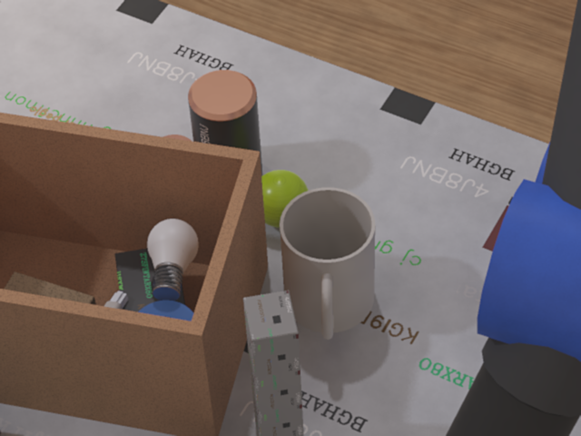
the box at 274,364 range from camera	1.27 m
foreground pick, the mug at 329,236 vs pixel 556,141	Pixel 556,141
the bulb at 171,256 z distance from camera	1.40 m
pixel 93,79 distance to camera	1.69 m
